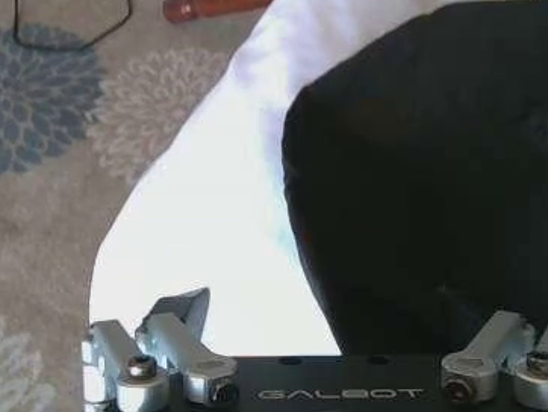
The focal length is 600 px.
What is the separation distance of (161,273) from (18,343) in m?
0.692

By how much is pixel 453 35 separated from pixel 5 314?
32.90 inches

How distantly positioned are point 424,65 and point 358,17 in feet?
0.233

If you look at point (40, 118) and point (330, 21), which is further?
point (40, 118)

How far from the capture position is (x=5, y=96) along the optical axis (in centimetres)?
111.9

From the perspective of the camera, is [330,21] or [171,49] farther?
[171,49]

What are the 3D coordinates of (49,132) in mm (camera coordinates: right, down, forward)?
(-405, -133, 1079)

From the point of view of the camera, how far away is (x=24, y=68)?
115.3cm

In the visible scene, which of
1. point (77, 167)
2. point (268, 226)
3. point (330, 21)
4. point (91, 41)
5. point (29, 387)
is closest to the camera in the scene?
point (268, 226)

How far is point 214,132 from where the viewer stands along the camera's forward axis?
1.041ft

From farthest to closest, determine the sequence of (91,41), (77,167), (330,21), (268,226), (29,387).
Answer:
1. (91,41)
2. (77,167)
3. (29,387)
4. (330,21)
5. (268,226)

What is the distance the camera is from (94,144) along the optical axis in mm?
1064

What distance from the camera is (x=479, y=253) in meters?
0.255

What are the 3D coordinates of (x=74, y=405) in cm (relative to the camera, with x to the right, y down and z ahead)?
(-27.4, 27.4, 84.7)

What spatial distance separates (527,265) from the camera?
0.815 feet

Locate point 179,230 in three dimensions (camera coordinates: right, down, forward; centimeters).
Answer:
(-4.7, 1.2, 29.9)

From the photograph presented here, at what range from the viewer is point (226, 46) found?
117.8 centimetres

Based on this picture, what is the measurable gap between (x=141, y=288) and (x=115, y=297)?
0.018m

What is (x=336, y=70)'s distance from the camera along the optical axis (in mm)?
304

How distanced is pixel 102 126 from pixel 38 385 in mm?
453

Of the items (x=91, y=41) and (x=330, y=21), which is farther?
(x=91, y=41)

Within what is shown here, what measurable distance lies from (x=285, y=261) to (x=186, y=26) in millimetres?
1025

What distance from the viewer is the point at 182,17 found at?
118.2cm
